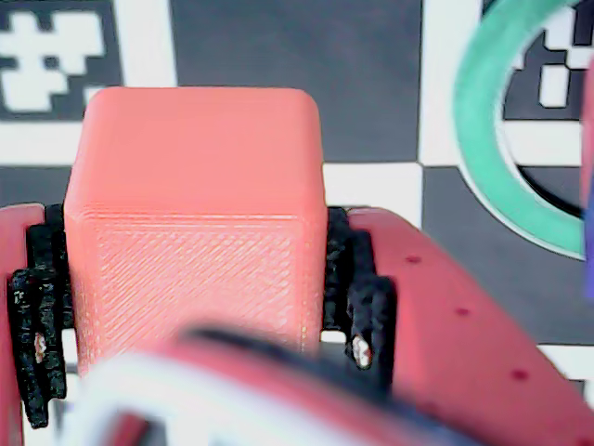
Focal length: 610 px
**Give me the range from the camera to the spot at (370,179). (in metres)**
Approximately 0.185m.

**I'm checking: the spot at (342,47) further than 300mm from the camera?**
No.

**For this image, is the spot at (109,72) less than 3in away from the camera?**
No.

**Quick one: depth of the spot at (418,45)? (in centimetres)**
Approximately 16.6cm.

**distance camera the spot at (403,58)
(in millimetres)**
Approximately 168mm.

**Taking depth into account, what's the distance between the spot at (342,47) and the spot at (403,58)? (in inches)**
Approximately 0.7in.

